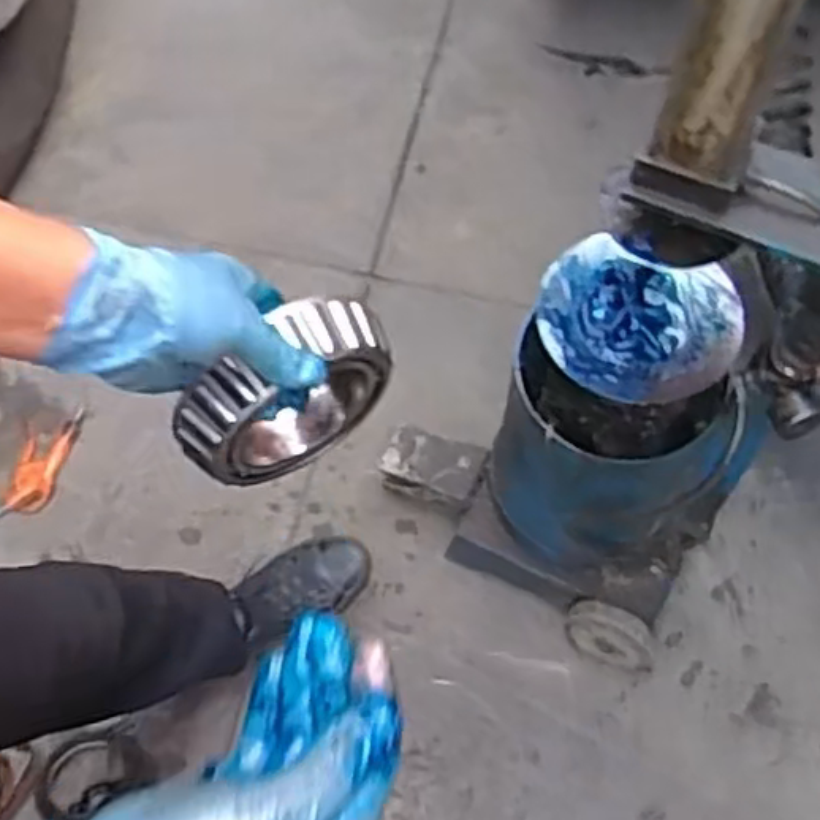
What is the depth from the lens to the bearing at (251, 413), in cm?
60.8
